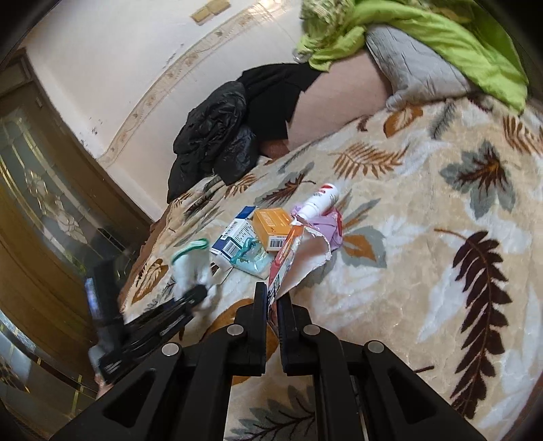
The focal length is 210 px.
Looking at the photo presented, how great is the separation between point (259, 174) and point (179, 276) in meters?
0.410

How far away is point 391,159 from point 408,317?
0.262 m

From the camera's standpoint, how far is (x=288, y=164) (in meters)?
0.515

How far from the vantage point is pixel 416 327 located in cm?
12.4

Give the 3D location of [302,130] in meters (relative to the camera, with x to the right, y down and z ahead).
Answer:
(0.106, -0.314, 0.570)

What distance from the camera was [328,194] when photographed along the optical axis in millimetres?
281

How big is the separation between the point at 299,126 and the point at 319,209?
41.9cm

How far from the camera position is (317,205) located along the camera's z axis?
0.886 feet

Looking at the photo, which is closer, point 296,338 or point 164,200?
point 296,338

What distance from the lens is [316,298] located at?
0.681 ft

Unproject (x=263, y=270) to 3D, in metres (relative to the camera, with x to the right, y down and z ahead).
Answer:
(-0.005, 0.047, 0.274)

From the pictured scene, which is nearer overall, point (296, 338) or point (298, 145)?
point (296, 338)

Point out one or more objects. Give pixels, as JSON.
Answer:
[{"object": "torn red-and-white carton", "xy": [288, 258]}]

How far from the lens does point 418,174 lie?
226 millimetres

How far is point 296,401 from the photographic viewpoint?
0.443 ft

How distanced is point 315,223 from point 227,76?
845 millimetres

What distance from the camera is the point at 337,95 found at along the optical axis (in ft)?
1.611

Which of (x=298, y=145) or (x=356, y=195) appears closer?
(x=356, y=195)
